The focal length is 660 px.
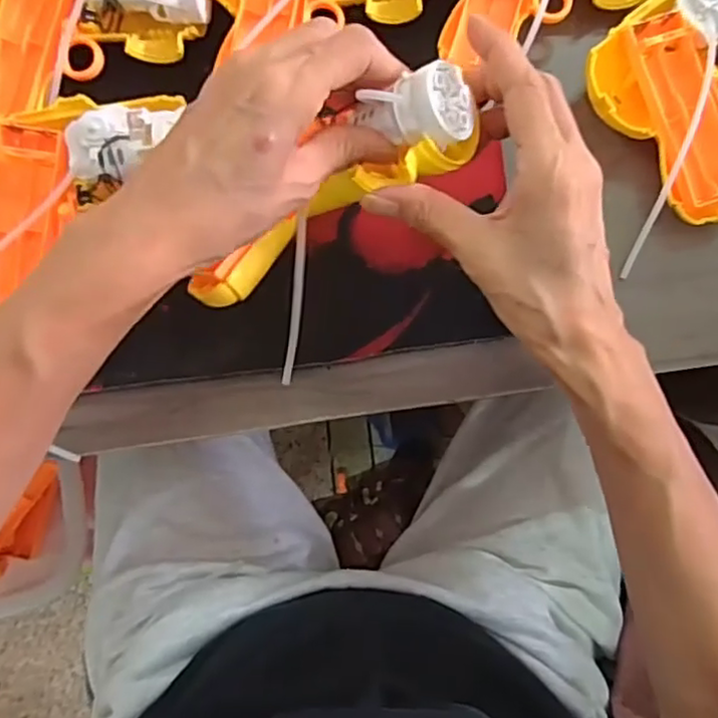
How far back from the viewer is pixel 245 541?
49.2 centimetres

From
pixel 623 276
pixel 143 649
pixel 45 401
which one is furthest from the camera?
pixel 143 649

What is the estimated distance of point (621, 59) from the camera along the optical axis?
14.31 inches

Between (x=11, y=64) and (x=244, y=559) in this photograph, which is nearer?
(x=11, y=64)

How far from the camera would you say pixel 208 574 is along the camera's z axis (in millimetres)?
471

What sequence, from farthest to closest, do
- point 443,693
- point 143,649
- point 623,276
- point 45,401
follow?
1. point 143,649
2. point 623,276
3. point 443,693
4. point 45,401

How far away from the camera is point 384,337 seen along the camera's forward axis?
1.220 ft

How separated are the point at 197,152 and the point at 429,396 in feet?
0.605

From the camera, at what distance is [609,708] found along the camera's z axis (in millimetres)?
444

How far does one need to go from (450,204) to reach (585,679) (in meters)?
0.340

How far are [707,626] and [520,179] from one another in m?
0.216

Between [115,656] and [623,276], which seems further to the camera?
[115,656]

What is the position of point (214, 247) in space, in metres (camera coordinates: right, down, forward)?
(-0.057, -0.046, 0.269)

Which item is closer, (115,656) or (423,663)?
(423,663)

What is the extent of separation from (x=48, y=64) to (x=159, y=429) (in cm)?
21.5

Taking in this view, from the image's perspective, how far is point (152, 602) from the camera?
46.7 cm

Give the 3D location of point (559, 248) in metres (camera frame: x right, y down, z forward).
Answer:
(0.085, -0.047, 0.265)

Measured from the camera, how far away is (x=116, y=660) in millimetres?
462

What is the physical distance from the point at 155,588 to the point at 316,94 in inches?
13.99

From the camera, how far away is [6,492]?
276mm

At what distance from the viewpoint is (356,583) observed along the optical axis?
46.0 cm

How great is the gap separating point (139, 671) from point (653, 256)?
0.409 m

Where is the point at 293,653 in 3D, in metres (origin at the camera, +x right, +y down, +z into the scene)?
(-0.037, 0.177, 0.412)
